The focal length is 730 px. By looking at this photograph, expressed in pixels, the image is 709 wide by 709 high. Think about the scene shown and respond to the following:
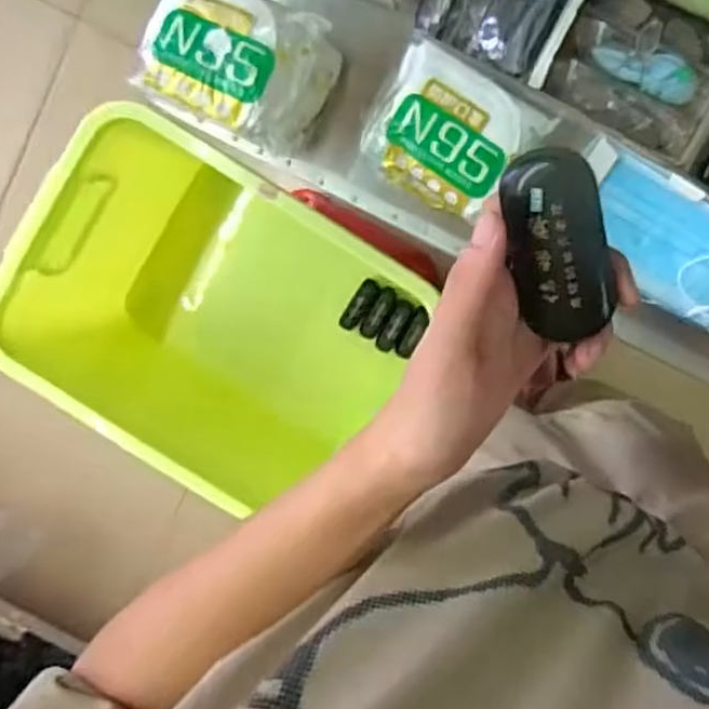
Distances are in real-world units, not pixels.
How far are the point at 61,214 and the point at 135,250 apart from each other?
20.4cm

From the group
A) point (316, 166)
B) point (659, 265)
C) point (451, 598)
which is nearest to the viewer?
point (451, 598)

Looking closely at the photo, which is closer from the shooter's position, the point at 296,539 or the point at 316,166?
the point at 296,539

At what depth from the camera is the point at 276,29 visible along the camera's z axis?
2.038 ft

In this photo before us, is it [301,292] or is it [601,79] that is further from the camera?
[301,292]

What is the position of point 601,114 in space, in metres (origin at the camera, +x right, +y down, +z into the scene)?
(0.230, -0.224, 0.641)

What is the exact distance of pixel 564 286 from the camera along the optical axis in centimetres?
30.9

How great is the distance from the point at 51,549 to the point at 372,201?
48.15 inches

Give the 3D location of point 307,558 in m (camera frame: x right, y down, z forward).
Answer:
(-0.020, 0.100, 0.380)

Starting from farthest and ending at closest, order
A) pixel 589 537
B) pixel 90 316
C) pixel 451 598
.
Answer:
pixel 90 316
pixel 589 537
pixel 451 598

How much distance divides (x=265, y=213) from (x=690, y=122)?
0.788m

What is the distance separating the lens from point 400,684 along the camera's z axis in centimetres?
30.9

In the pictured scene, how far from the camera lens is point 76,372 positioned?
3.891 ft

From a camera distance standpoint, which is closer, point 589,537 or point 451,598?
point 451,598

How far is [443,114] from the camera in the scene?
0.631 metres

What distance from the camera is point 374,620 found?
1.087ft

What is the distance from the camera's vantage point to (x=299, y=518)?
1.220 feet

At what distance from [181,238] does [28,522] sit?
74.6 cm

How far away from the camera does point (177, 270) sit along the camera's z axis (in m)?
1.239

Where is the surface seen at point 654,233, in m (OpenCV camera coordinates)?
(0.269, -0.108, 0.616)

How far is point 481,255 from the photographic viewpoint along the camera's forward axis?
0.291 meters

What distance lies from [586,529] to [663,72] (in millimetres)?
449

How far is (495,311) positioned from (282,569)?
173 millimetres
